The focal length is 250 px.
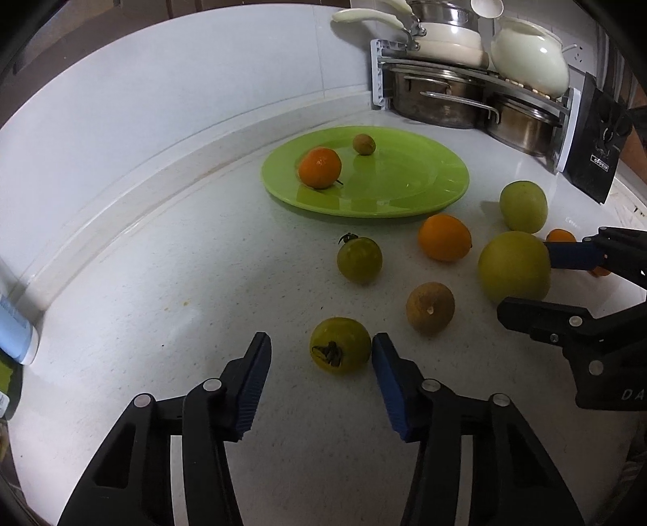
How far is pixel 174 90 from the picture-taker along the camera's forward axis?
205 millimetres

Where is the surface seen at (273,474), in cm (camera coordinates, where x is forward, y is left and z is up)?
(8.8, 2.3, -9.4)

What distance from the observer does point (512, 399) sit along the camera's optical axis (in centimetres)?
9.2

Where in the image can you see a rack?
(571, 131)

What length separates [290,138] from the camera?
1.150 feet

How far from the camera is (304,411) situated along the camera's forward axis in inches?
4.28

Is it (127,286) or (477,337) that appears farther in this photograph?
(127,286)

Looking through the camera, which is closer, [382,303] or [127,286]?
[382,303]

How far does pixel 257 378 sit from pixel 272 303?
6.7 cm

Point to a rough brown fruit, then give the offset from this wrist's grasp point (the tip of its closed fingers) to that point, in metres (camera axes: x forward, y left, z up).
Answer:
(429, 308), offset (-0.016, -0.054, 0.018)

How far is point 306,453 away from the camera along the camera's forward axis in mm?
95

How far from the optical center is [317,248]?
18.1 cm

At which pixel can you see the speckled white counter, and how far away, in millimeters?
(161, 283), 177 millimeters

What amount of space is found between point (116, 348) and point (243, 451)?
5.18 inches

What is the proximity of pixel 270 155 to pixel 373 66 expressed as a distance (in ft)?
1.101

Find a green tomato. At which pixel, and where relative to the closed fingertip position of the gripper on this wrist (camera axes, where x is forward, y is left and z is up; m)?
(340,345), offset (-0.025, -0.009, 0.004)

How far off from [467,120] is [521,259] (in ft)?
1.348

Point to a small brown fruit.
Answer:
(364, 144)

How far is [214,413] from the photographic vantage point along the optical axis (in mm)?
63

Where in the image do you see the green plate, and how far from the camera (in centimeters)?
[424, 198], 18.5 centimeters

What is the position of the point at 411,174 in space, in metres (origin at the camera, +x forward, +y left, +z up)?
(0.231, -0.094, 0.105)

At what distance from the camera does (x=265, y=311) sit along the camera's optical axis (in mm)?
150
